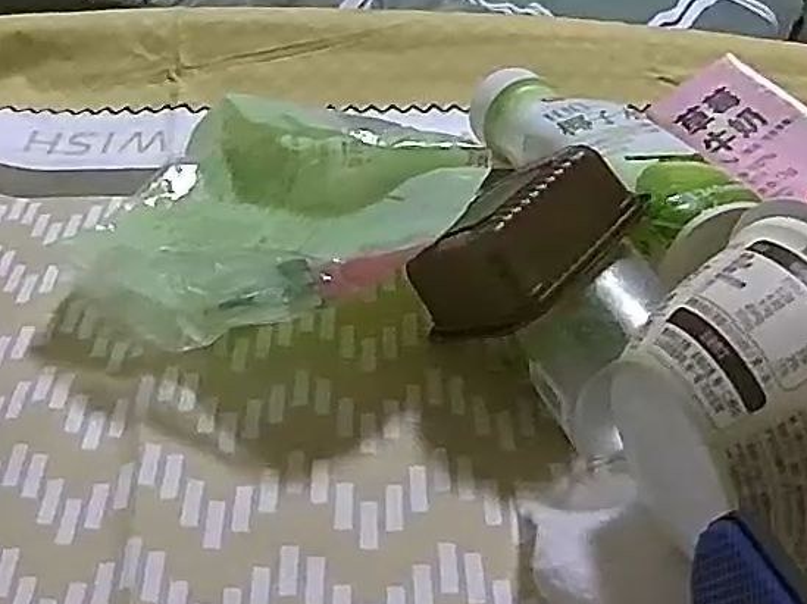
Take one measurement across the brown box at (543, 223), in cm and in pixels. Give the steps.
Real span ≈ 8.0 cm
Edge pixels: (432, 336), (607, 160)
Apparent span = √((607 - 432)² + (336 - 160)²) = 248 px
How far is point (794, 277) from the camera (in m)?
0.174
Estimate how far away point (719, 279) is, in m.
0.187
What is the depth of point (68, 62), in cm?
45.4
